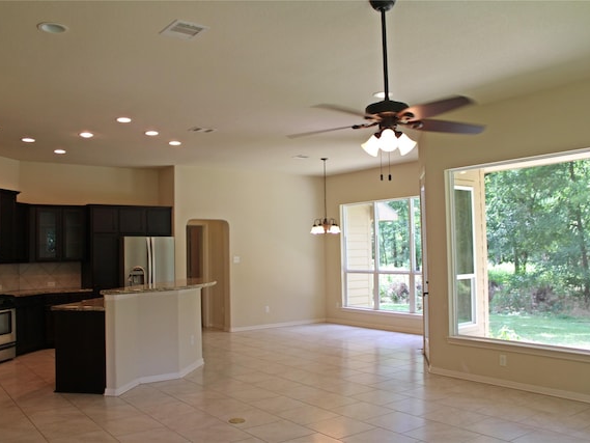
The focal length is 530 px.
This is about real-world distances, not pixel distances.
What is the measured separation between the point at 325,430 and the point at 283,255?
20.9 ft

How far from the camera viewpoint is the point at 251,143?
766 centimetres

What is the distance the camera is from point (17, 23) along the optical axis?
3614 millimetres

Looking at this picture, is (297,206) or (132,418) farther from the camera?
(297,206)

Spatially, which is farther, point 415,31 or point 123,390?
point 123,390

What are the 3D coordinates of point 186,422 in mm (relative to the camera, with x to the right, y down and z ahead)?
(-940, 1736, 4583)

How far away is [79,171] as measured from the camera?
30.3 ft

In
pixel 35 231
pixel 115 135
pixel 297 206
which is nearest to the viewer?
pixel 115 135

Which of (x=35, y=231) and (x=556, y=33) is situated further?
(x=35, y=231)

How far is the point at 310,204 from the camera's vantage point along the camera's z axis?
36.3ft

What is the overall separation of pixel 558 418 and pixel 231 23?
163 inches

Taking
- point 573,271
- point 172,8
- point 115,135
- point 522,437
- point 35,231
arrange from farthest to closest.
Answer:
1. point 35,231
2. point 115,135
3. point 573,271
4. point 522,437
5. point 172,8

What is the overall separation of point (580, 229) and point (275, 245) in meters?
6.23

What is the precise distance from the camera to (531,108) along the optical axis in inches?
212

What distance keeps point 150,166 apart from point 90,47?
552 centimetres

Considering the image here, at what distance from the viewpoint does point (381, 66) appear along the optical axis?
15.0ft

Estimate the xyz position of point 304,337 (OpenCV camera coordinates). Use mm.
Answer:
(160, 1983, 9038)

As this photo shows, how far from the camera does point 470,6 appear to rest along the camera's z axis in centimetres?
346

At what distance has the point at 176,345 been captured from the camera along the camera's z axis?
6190 mm

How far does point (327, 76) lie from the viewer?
4.78m

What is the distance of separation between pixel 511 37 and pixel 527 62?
0.65 m

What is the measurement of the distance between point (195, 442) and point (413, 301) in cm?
602

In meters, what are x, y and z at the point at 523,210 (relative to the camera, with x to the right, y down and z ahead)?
(2.51, -0.13, 5.79)
